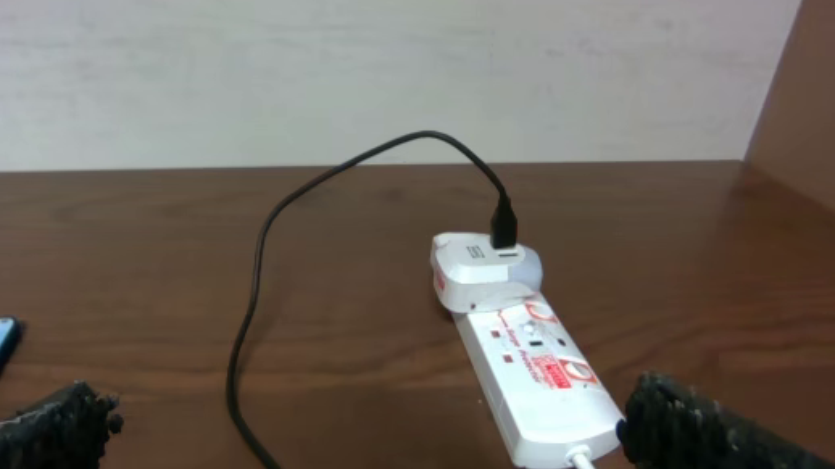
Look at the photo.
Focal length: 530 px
Q1. how far is the white adapter near (482, 268) away from the gripper tips
Reply in plain English.
A1. Straight-line range from the fingertips to the white adapter near (482, 268): 26.3cm.

